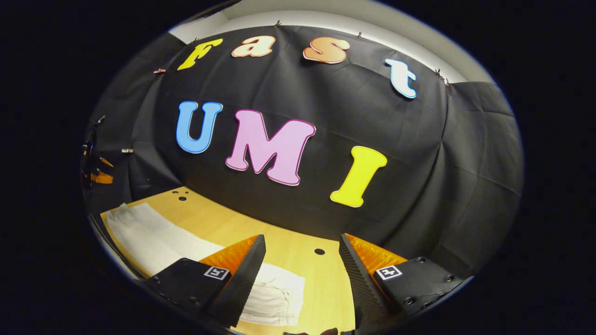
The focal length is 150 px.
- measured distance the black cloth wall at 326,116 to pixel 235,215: 71 cm
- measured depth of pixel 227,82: 46 cm
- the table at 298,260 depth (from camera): 51 cm
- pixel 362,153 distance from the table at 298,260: 55 cm
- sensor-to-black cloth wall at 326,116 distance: 50 cm
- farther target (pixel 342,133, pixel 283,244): pixel 283,244
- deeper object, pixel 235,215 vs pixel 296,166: pixel 235,215
